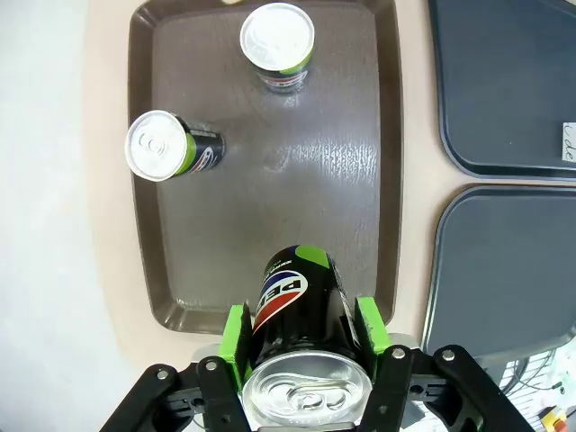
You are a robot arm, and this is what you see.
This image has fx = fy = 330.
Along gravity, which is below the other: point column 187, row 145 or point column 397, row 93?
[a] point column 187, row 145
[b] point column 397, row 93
b
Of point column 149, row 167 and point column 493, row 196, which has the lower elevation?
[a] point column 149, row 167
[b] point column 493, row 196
b
